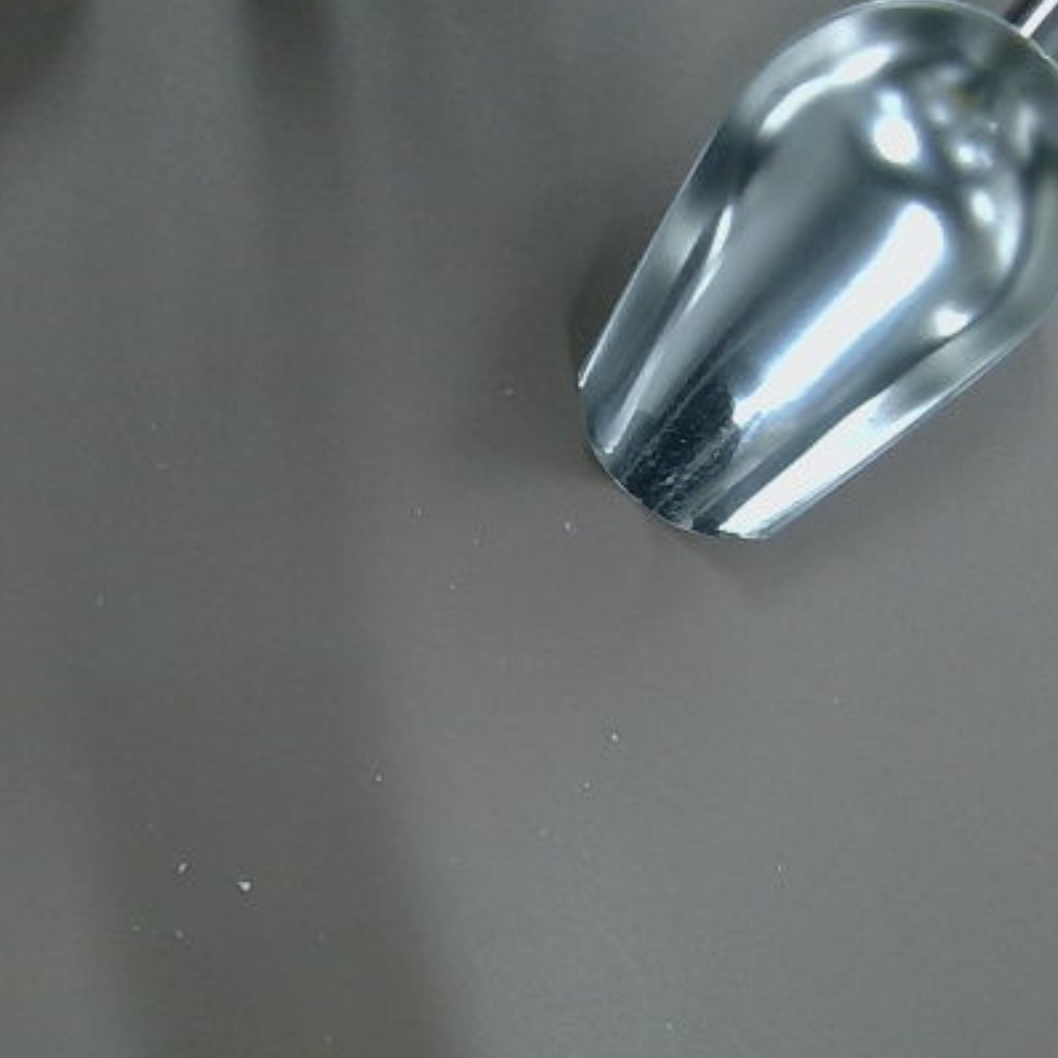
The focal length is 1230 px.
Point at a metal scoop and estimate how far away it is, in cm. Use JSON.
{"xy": [883, 217], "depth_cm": 33.5}
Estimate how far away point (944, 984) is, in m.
0.364
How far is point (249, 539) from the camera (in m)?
0.368
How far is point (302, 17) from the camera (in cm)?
36.4
